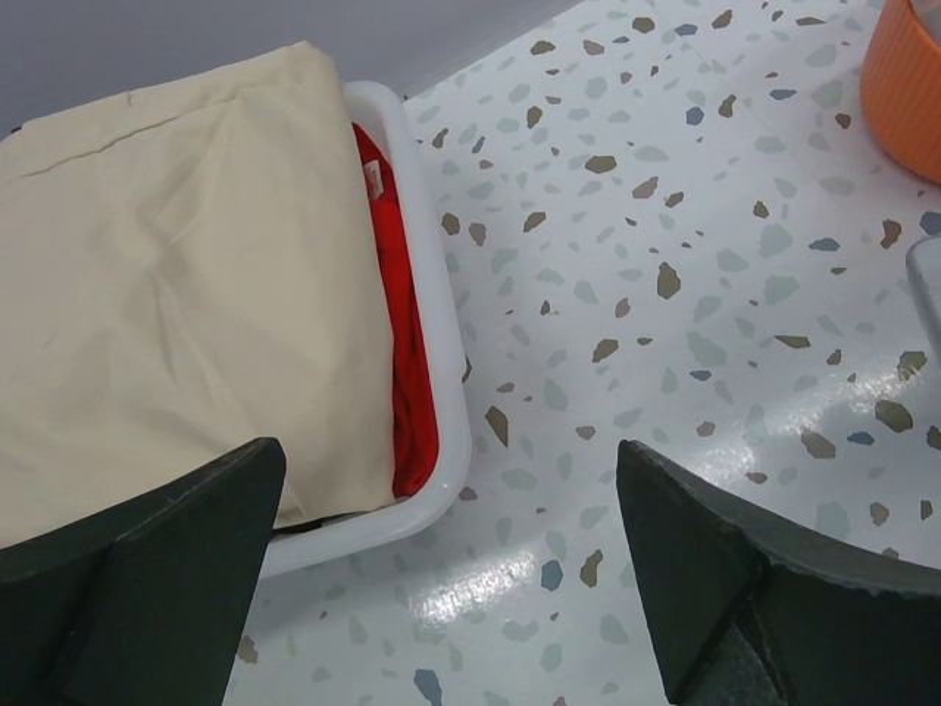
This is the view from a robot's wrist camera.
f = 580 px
> Project the fingertip-to-white basket at pixel [374, 106] vector onto the approach axis: how long is it, in inches?
9.8
> Along the gripper's pointing direction, how far is the fingertip plane from the ribbed orange tub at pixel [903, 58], in inches?
8.7
> Would moving the gripper 2.6 inches in its pointing direction leave it still before the beige cloth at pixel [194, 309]?
Yes
